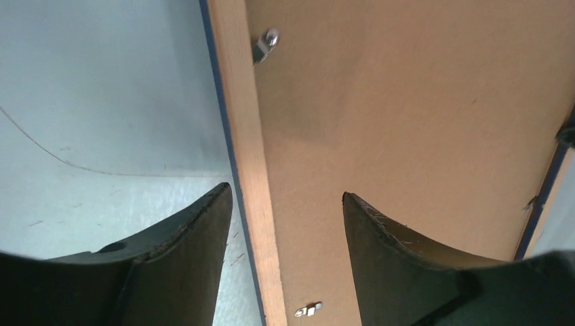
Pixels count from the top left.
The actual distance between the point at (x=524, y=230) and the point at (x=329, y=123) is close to thirty-three centimetres.
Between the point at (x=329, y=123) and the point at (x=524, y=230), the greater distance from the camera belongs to the point at (x=524, y=230).
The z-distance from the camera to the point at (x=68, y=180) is thirteen centimetres.
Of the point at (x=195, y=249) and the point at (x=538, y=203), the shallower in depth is the point at (x=195, y=249).
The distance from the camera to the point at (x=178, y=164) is fifteen centimetres.
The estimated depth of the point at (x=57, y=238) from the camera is fourteen centimetres.
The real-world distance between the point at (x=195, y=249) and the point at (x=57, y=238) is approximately nine centimetres.
